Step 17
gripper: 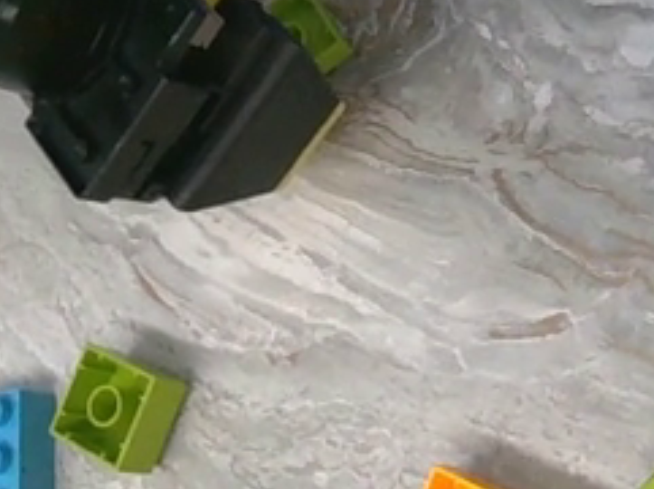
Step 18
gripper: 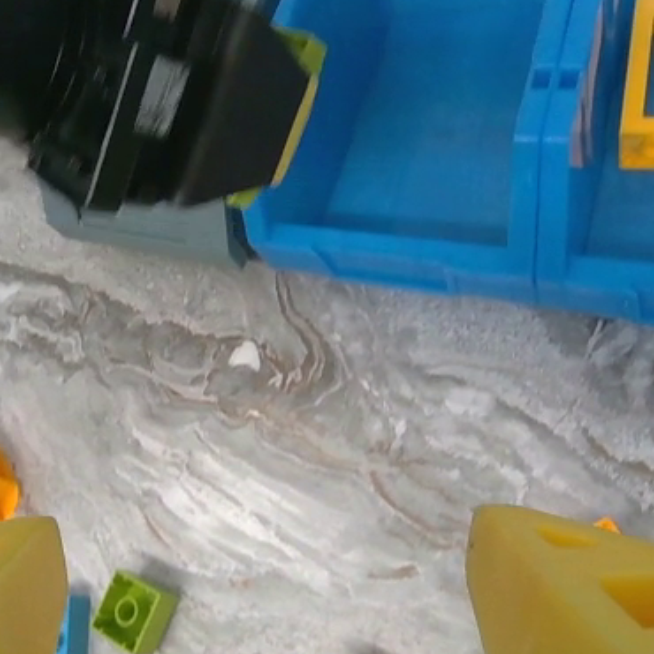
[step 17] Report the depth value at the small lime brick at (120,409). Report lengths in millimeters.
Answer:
337 mm
